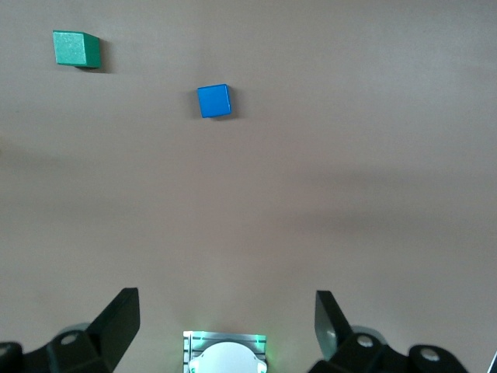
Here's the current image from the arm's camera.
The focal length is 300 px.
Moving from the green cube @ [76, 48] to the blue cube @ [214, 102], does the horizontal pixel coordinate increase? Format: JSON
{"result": "yes"}
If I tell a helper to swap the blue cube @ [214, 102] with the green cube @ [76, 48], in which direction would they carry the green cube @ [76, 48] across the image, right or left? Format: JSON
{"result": "right"}
